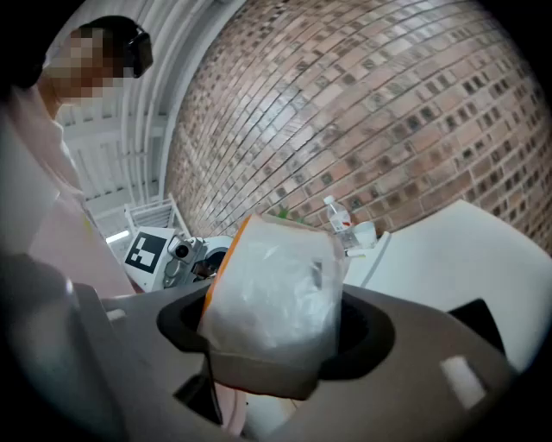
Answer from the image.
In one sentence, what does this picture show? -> A fisheye view from a gripper holding a pale, translucent package with orange edging, with a white table, a brick-patterned wall and a person wearing a dark cap in the background.
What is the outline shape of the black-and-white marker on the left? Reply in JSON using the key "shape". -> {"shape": "square"}
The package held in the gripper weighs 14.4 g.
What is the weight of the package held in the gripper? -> The package weighs 14.4 g.
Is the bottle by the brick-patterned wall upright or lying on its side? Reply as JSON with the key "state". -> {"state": "upright"}
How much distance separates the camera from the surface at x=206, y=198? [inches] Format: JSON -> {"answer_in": 38.8}
